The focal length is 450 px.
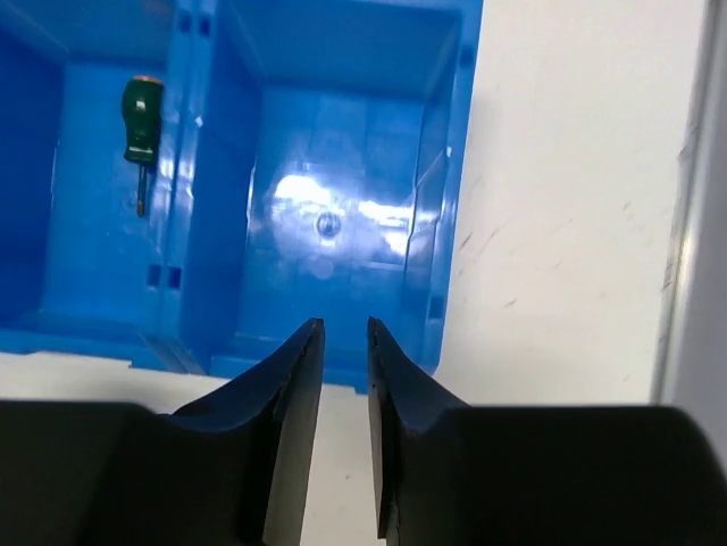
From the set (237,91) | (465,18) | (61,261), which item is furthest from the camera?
(61,261)

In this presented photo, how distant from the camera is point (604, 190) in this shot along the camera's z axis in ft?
1.137

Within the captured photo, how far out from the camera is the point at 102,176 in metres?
0.339

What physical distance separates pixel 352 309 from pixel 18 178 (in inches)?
9.99

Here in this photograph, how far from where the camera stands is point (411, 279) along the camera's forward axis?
0.308m

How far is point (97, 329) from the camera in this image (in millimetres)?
321

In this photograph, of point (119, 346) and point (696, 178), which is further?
point (696, 178)

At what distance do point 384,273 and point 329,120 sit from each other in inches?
4.90

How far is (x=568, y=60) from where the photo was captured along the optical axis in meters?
0.343

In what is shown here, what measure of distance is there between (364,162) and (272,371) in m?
0.268

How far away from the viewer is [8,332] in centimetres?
29.3

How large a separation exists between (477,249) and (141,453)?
1.075 ft

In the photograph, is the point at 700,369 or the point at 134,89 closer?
the point at 134,89

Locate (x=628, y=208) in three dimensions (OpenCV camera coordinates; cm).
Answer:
(20.8, -5.6, 34.7)

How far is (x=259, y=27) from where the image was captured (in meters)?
0.268

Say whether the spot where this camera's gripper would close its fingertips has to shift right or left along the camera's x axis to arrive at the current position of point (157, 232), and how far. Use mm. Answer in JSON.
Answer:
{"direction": "left", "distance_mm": 103}

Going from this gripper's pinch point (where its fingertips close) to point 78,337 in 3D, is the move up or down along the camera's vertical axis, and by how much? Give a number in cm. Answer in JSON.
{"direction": "down", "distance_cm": 2.2}

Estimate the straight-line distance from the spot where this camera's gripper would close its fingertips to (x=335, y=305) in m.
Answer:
0.194

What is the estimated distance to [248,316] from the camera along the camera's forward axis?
34.2 centimetres

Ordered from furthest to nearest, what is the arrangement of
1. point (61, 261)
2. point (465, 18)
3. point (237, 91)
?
point (61, 261), point (237, 91), point (465, 18)

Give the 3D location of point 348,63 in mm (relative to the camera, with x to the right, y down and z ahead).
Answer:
(-11, -148, 302)

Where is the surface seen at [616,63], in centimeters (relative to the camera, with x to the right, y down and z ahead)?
(19.7, -16.9, 34.4)

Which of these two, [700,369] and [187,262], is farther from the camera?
[700,369]

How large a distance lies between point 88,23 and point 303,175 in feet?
0.555

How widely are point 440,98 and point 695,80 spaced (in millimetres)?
230

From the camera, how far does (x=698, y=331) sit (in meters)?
0.352

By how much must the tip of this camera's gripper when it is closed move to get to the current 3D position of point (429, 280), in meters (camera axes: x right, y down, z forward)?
(0.042, -0.016, 0.088)
